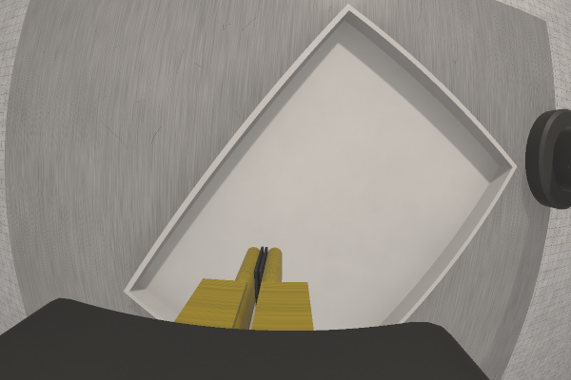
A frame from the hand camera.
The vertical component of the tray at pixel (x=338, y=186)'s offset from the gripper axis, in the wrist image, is 0.04 m up.
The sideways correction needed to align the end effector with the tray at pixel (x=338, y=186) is 0.04 m to the right.
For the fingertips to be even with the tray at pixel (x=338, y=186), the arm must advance 0.04 m.
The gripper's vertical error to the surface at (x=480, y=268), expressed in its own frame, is 0.04 m down.
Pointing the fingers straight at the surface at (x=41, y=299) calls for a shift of 0.23 m to the left and 0.08 m down.
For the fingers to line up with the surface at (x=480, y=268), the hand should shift 0.17 m to the right.
